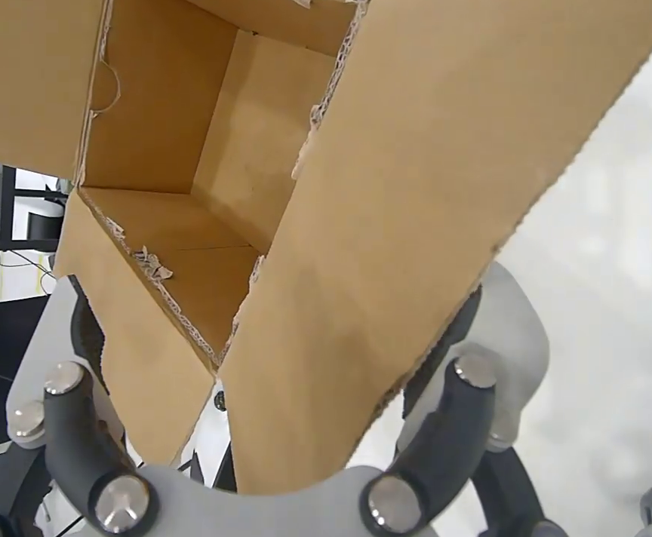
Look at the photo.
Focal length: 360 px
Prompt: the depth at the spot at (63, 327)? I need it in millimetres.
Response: 86 mm

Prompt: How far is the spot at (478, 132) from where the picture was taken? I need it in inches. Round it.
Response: 4 in

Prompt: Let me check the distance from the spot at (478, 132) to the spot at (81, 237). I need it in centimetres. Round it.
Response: 39 cm

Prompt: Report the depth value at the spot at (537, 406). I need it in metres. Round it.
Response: 0.29 m

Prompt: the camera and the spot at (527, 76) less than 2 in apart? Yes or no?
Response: no

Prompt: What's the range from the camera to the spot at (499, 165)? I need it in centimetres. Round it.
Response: 9 cm

